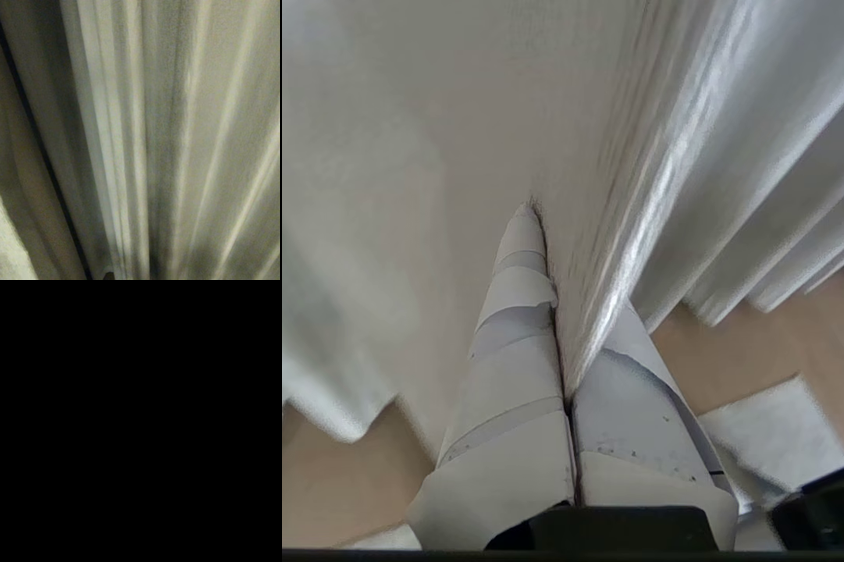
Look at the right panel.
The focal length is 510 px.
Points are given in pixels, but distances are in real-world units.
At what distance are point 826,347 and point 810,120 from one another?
1.02m

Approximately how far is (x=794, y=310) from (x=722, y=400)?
0.35m

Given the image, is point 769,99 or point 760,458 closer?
point 769,99

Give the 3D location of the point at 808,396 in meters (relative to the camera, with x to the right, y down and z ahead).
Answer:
(0.645, 0.306, 1.405)

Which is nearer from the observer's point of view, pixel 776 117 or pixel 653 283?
pixel 776 117

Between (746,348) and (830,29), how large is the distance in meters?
1.01

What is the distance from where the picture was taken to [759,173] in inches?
27.71

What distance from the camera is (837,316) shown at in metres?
1.51

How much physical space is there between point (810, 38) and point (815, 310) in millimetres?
1107

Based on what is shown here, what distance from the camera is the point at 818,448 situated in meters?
1.36

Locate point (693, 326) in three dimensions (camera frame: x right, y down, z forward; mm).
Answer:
(346, 124, 1405)

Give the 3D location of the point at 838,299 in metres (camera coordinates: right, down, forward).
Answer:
(0.783, 0.054, 1.535)

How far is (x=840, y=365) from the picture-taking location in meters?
1.46

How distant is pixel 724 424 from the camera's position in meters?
1.33

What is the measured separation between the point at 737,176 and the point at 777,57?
7.09 inches

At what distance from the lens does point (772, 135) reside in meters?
0.65

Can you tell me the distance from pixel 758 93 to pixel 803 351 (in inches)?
40.21

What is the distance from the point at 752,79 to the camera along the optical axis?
604 mm

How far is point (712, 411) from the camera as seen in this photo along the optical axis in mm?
1336

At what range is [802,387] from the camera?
1411 millimetres
